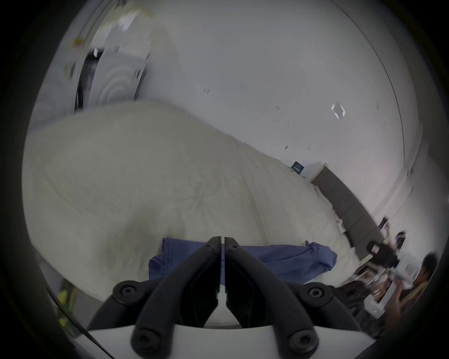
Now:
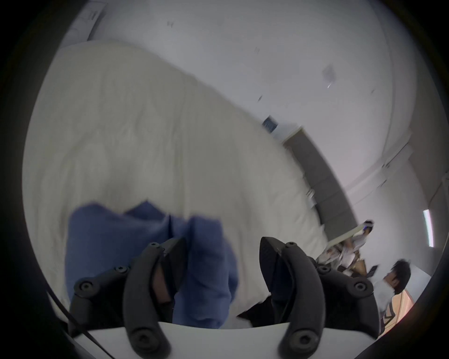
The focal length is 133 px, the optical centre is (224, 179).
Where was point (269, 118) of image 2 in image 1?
[295, 163]
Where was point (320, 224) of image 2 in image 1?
[351, 246]
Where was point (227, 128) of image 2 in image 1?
[271, 181]
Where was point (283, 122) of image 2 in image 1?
[308, 163]
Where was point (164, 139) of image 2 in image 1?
[245, 194]
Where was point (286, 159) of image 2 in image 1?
[315, 196]
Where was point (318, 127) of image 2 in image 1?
[339, 160]
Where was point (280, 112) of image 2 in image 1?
[304, 155]
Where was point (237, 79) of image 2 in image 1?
[266, 133]
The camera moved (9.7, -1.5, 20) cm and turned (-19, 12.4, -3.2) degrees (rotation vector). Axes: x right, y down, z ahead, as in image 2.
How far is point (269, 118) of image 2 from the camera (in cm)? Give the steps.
In image 1: (295, 163)
Lens distortion: too large to triangulate
Depth by eye ≈ 123.0 cm
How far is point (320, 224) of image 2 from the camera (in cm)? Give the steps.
In image 1: (351, 246)
Lens distortion: too large to triangulate
Depth by eye ≈ 81.9 cm
